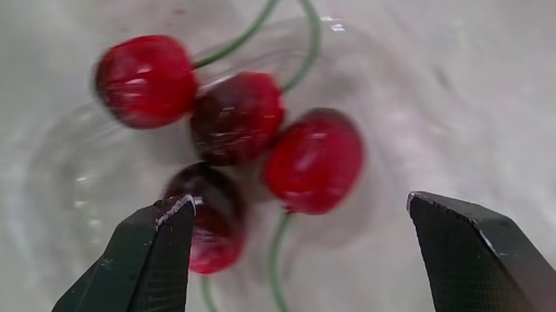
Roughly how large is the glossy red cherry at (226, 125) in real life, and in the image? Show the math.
True span ≈ 2.8 cm
Edges: (194, 142), (281, 98)
Span in the image = √((281 - 194)² + (142 - 98)²) = 97 px
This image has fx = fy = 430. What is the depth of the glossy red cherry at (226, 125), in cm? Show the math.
Depth = focal length × true span / span in the image = 430 × 2.8 / 97 = 12.4 cm
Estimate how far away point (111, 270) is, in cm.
6.8
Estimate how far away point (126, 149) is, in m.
0.142
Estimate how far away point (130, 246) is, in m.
0.073
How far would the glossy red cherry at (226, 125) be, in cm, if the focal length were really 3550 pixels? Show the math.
Depth = focal length × true span / span in the image = 3550 × 2.8 / 97 = 102.5 cm
